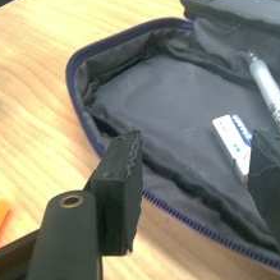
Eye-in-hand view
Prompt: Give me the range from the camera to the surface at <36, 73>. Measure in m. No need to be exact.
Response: Estimated at 0.28 m.

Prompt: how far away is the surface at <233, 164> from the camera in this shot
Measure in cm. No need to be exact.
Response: I'd say 16 cm.

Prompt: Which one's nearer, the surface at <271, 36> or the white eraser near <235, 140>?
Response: The white eraser near <235, 140> is in front.

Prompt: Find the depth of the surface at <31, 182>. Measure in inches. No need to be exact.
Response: Looks like 8 in.

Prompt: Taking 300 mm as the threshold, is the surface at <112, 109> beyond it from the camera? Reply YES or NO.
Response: NO

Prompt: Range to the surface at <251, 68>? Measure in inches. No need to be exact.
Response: That's 7 in.

